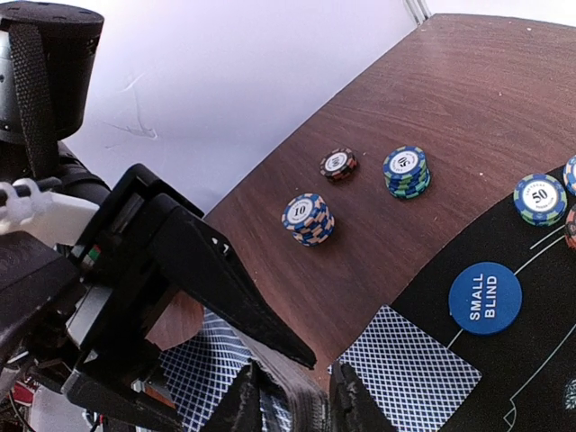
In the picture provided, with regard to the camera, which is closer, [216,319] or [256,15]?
[216,319]

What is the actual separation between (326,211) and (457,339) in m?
0.157

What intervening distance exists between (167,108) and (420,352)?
0.428m

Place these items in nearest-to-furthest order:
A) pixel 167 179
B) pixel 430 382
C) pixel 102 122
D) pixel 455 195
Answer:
pixel 430 382
pixel 455 195
pixel 102 122
pixel 167 179

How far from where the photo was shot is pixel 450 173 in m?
0.236

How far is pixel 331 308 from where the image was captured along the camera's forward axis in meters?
0.231

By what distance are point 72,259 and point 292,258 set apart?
0.696 ft

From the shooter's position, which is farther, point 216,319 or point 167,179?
point 167,179

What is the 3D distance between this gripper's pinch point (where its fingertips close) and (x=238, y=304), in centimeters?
3.2

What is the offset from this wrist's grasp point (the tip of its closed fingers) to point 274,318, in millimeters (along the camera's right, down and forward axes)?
(-9, -12, 26)

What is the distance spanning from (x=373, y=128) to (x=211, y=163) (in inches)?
10.26

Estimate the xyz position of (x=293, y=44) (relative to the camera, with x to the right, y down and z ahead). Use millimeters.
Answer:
(2, -262, 425)

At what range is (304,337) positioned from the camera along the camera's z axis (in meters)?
0.228

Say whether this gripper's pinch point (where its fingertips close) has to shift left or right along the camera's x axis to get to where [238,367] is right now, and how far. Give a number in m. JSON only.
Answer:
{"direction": "left", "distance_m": 0.021}

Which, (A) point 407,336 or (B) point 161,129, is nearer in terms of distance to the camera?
(A) point 407,336

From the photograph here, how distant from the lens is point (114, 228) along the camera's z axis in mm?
101

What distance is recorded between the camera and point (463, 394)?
0.135m

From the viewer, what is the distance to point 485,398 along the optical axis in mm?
127

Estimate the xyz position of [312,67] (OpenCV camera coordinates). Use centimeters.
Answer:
(3.2, -23.5, 45.1)

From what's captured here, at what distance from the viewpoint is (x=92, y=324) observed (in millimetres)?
91

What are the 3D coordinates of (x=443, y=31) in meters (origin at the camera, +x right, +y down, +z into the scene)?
(0.232, -0.280, 0.374)

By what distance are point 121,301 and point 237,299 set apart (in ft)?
0.155

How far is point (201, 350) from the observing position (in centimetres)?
11.8

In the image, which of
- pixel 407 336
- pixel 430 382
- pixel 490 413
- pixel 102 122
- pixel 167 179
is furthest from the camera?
pixel 167 179

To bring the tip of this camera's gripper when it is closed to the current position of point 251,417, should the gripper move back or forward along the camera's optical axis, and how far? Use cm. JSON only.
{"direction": "back", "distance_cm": 2.2}

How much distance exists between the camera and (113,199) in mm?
101

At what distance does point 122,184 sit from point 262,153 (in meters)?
0.400
